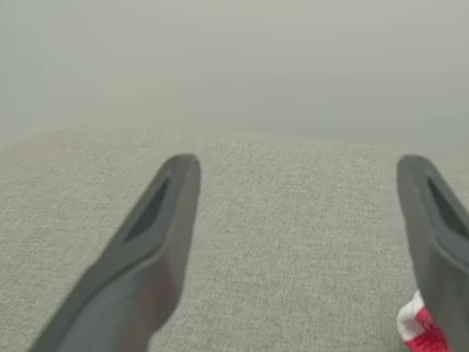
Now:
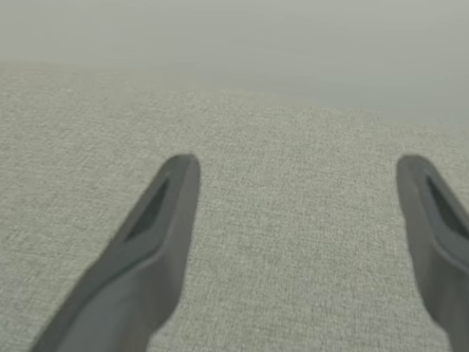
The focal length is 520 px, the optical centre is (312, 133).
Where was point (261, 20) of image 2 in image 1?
[309, 69]
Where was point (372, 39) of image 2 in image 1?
[417, 79]
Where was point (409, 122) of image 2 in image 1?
[466, 159]
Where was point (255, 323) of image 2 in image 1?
out of view
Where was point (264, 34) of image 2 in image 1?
[312, 82]
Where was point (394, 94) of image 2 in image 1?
[443, 130]
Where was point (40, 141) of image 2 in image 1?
[130, 199]
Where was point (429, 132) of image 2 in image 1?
out of view
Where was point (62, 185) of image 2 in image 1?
hidden
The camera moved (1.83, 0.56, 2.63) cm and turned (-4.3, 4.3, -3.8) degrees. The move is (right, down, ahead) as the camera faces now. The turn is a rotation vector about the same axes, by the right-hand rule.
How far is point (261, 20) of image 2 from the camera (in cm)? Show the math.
Same point in image 1: (309, 69)
Lens distortion: small
Without the rotation = (309, 69) rotated by (4.3, -4.3, 3.8) degrees = (275, 27)
Parallax in x = 275 - 261 = 14 px
Pixels from centre = 275 - 312 = -37 px
Depth = (focal length * move right - pixels from centre * move ahead) / parallax = (520 * 1.83 - (-37) * 2.63) / 14 = (951.6 - (-97.31)) / 14 = 1048.91 / 14 = 74.9 cm
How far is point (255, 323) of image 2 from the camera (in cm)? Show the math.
Same point in image 1: out of view, so can't triangulate
Estimated depth ≈ 23.5 cm
